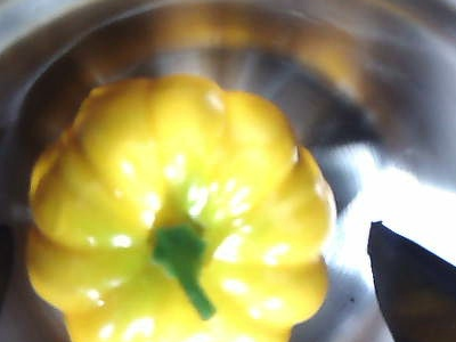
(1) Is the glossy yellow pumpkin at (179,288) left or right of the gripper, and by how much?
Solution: left 0.3 cm
